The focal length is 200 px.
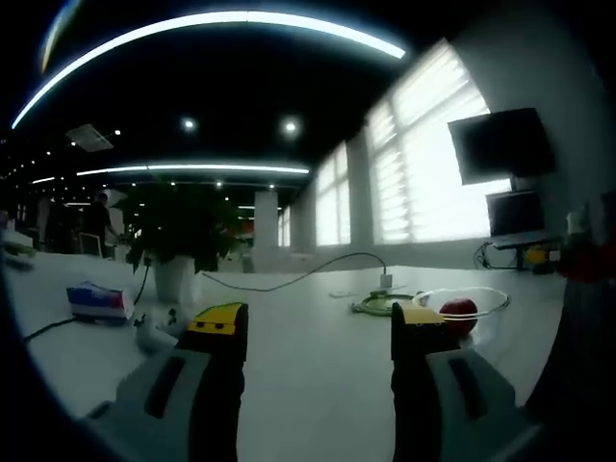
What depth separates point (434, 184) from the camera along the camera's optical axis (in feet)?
5.095

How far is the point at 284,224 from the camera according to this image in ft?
19.867

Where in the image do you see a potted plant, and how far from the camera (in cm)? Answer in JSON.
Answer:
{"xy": [176, 241], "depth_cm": 36.4}

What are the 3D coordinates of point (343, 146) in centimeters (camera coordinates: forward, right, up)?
(341.1, 48.7, 130.3)

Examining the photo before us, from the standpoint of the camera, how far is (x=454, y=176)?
133.1 cm

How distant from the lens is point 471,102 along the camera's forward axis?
41.03 inches

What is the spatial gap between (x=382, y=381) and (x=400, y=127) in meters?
2.329

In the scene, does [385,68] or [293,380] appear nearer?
[293,380]

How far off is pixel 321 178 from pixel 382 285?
3925mm

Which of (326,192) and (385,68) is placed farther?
(326,192)

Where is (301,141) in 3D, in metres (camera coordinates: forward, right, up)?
(3.585, -0.256, 1.461)

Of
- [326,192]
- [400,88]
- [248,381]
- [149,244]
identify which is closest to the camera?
[248,381]

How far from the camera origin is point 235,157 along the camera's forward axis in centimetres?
383.2

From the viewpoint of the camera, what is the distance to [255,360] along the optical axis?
0.211 metres

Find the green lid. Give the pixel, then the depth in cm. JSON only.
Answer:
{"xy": [377, 307], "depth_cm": 42.9}

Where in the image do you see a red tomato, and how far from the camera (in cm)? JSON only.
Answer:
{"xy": [458, 309], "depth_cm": 22.7}

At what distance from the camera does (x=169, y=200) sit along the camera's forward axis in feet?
1.147

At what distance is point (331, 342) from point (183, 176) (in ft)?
16.740

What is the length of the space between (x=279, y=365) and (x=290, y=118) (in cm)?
328.1

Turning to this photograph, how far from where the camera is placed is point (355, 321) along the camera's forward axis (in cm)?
36.4
